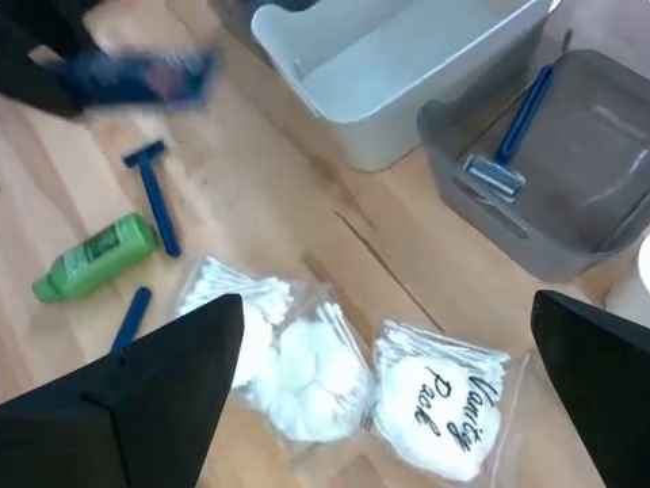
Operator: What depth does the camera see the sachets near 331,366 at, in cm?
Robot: Roughly 27.8 cm.
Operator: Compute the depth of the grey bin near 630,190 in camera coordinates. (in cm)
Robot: Roughly 29.0 cm.
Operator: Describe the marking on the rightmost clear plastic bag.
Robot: It has the words "Vanity Pack" in black, script-like lettering.
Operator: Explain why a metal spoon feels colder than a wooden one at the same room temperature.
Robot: Metal conducts heat away from your hand faster than wood does, so it feels colder.
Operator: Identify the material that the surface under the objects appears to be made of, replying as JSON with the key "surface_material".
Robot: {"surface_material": "wood"}
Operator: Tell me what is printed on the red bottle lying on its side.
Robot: The bottle lying on its side is green rather than red, and the print on its label is too blurry to read.
